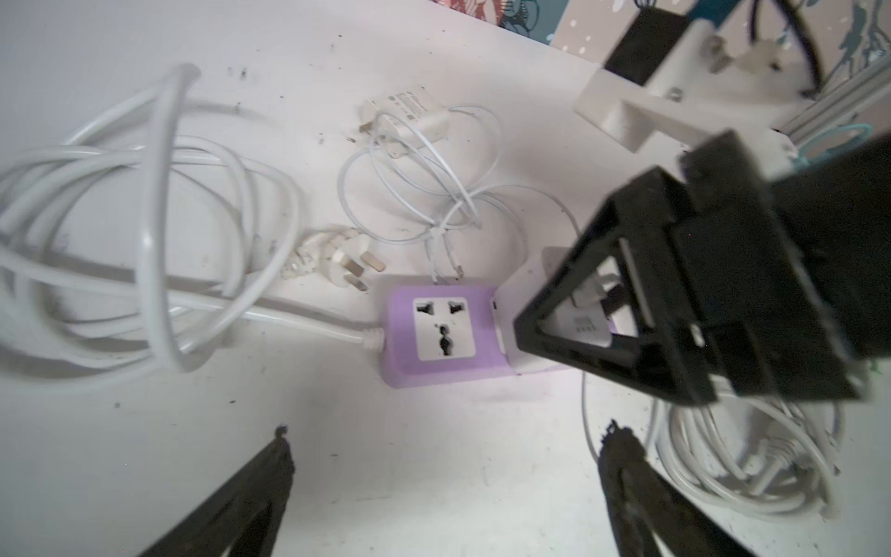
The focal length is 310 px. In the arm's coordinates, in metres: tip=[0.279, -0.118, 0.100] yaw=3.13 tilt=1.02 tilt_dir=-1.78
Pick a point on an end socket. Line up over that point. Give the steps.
End socket: pixel (442, 327)
Going straight down, the gripper lands at: (388, 458)
Gap right in the image ≈ 0.021 m
Gap up in the image ≈ 0.060 m
Image right, in the arm's axes = (cos(yaw), sin(yaw)) = (cos(3.13), sin(3.13)) = (-1.000, 0.012)
Image up, in the arm's axes = (-sin(yaw), cos(yaw)) = (-0.012, -1.000)
Move = gap right × image right + gap up × image up = 0.021 × (-1.000, 0.012) + 0.060 × (-0.012, -1.000) = (-0.022, -0.060) m
New position = tip + move = (0.279, -0.118) + (-0.022, -0.060) = (0.257, -0.178) m
Distance to move = √((-0.022)² + (-0.060)²) = 0.064 m
Lined up before the move (within 0.02 m)? 0.064 ≥ 0.02, so no
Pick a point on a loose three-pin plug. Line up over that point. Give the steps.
Loose three-pin plug: pixel (346, 264)
Going straight down, the gripper lands at: (388, 458)
Gap right in the image ≈ -0.036 m
Gap up in the image ≈ 0.096 m
Image right, in the arm's axes = (cos(yaw), sin(yaw)) = (cos(3.13), sin(3.13)) = (-1.000, 0.012)
Image up, in the arm's axes = (-sin(yaw), cos(yaw)) = (-0.012, -1.000)
Move = gap right × image right + gap up × image up = -0.036 × (-1.000, 0.012) + 0.096 × (-0.012, -1.000) = (0.035, -0.096) m
New position = tip + move = (0.279, -0.118) + (0.035, -0.096) = (0.314, -0.214) m
Distance to move = √(0.035² + (-0.096)²) = 0.102 m
Lined up before the move (within 0.02 m)? 0.102 ≥ 0.02, so no
